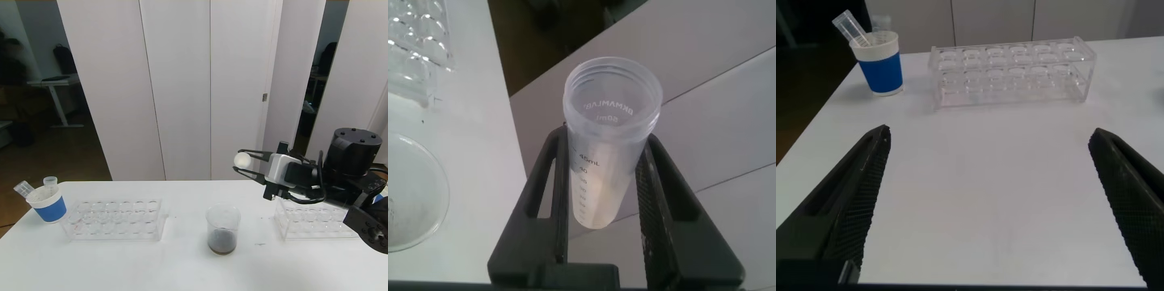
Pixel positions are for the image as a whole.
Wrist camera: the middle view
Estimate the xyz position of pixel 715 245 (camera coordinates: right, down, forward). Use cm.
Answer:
(3.6, 2.7, 7.0)

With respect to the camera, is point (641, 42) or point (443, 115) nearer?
point (443, 115)

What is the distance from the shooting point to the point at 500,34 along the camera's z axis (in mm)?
2302

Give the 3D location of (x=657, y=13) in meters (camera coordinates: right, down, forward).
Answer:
(0.291, -0.509, 1.014)

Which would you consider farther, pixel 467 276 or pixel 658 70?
pixel 658 70

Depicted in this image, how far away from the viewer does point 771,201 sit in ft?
2.707

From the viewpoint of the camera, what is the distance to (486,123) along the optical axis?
0.417 metres

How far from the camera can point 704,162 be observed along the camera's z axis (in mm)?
1022

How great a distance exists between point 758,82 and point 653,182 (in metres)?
1.143

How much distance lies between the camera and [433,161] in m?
0.195

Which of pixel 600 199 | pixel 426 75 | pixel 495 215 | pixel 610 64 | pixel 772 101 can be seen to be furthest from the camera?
pixel 772 101

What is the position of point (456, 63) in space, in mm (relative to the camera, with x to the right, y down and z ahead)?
(-205, -134, 425)

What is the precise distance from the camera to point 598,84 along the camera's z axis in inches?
4.44

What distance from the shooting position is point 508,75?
208.4cm

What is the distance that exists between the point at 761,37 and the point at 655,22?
1.297ft

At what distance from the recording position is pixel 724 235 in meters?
0.830

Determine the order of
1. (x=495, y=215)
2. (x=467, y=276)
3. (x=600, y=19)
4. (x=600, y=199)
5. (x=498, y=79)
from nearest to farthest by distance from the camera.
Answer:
(x=600, y=199) < (x=467, y=276) < (x=495, y=215) < (x=498, y=79) < (x=600, y=19)

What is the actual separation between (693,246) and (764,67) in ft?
3.909

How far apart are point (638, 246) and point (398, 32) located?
0.939 meters

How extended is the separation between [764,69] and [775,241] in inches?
25.20

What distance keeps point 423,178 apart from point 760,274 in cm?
82.5

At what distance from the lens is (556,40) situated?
3427 mm
